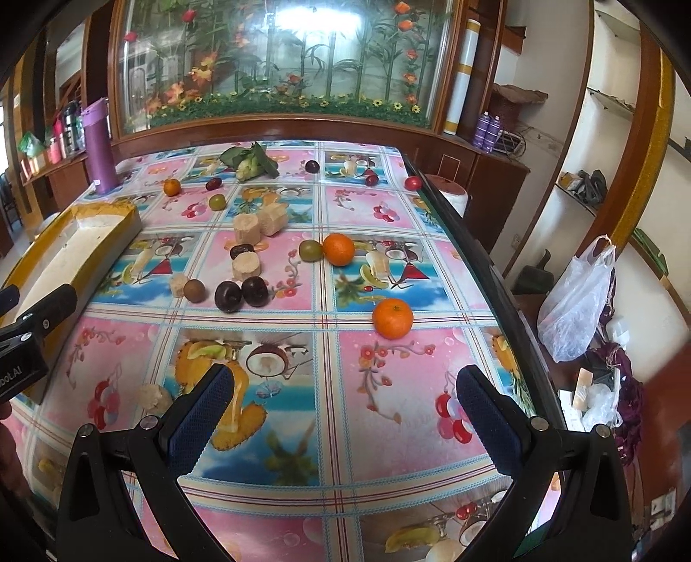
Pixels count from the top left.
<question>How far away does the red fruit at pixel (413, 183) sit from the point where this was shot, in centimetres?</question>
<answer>Approximately 45.7 cm</answer>
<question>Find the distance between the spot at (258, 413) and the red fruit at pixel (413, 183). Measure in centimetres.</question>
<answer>Approximately 44.9 cm</answer>
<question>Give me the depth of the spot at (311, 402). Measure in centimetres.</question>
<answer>Approximately 17.8 cm</answer>
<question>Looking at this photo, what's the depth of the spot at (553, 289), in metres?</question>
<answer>Approximately 0.736 m</answer>
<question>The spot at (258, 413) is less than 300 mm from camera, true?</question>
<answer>Yes</answer>
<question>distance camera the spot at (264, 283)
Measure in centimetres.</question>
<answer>Approximately 23.3 cm</answer>
